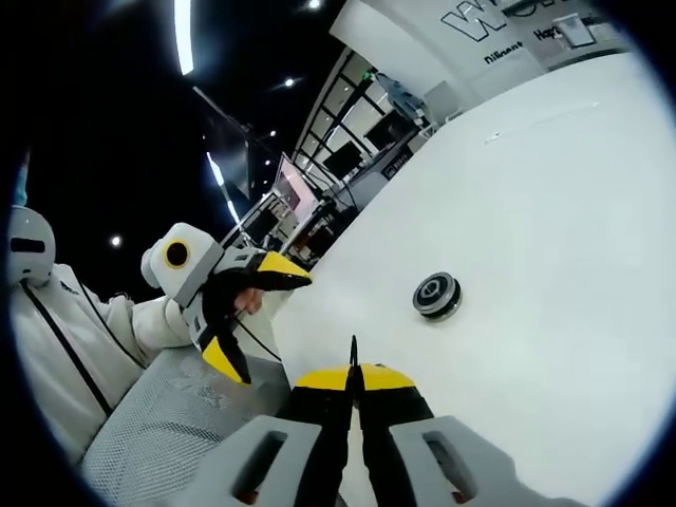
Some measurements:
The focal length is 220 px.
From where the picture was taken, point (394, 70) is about 179.6 cm away.
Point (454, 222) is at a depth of 26.5 cm.
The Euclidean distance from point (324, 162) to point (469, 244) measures 278.0 cm.
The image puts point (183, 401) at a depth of 16.5 cm.
